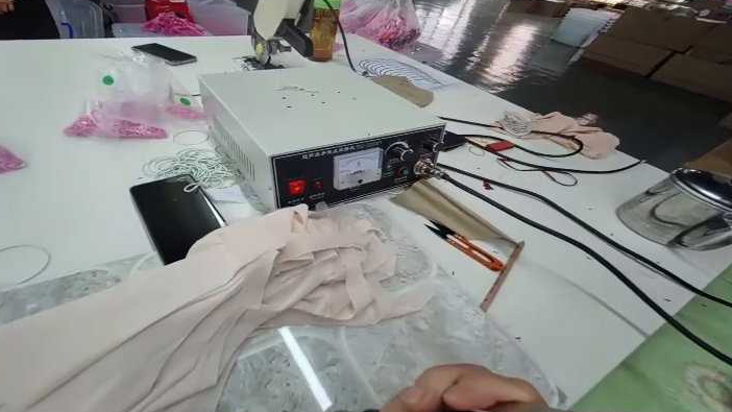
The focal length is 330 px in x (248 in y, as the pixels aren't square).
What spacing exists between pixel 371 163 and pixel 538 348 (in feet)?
0.960

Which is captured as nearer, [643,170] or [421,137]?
[421,137]

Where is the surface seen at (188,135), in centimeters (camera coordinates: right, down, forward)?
(-29.2, -15.4, 49.1)

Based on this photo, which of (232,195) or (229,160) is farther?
(229,160)

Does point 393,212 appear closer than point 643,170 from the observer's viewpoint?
Yes

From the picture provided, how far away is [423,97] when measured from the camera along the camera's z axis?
78.8cm

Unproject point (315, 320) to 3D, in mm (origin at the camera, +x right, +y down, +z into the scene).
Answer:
(-46, 132, 302)

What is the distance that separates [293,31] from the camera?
1.988 ft

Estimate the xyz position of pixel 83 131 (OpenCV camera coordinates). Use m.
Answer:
(-0.430, -0.149, 0.429)

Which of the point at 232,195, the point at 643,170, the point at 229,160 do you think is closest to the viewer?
the point at 232,195

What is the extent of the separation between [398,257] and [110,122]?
1.575 ft

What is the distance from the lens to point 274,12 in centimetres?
59.1

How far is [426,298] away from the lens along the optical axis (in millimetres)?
364

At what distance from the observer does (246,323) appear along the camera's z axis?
0.278 m

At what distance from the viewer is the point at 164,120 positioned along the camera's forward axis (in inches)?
19.72

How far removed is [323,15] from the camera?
759 mm

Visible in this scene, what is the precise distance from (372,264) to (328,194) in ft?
0.388

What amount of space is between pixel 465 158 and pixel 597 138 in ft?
1.112

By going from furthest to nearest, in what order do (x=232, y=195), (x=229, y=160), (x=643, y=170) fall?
(x=643, y=170), (x=229, y=160), (x=232, y=195)

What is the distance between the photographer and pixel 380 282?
360 mm

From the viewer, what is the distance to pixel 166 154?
445 millimetres

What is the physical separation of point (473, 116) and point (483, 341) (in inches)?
24.11

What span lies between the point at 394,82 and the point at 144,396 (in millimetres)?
864
